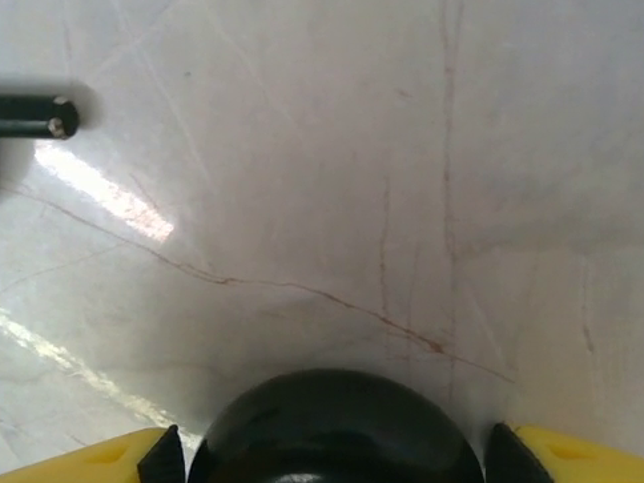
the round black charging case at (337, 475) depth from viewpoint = 7cm
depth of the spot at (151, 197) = 8cm
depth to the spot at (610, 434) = 9cm
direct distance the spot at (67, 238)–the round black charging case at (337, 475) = 6cm
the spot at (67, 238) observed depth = 9cm
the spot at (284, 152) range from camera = 8cm
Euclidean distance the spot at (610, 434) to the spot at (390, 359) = 4cm
